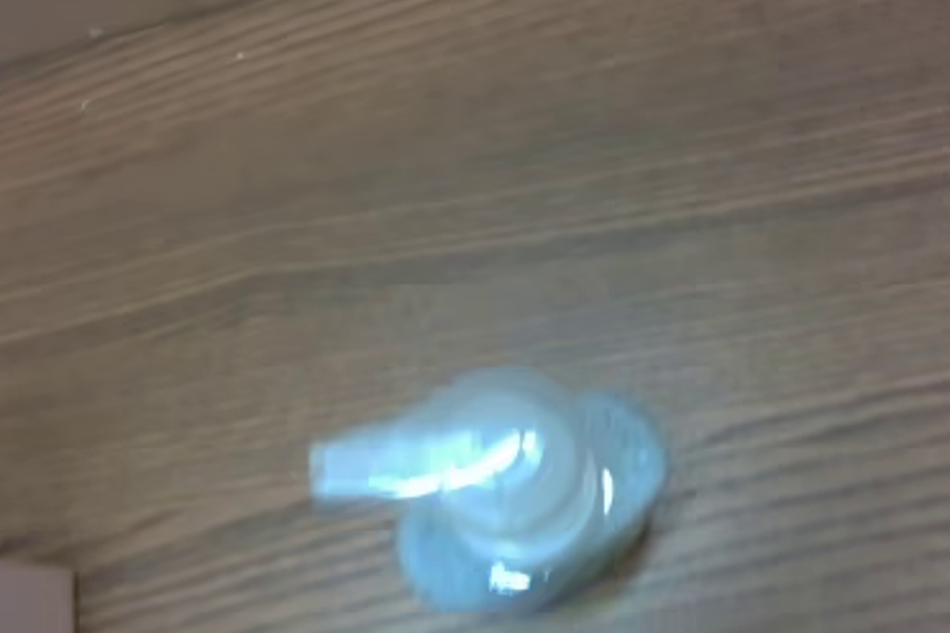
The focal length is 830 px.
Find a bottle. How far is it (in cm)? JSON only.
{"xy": [521, 465], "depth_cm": 17.0}
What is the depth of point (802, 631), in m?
0.300
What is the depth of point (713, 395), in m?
0.328
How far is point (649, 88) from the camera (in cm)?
36.6
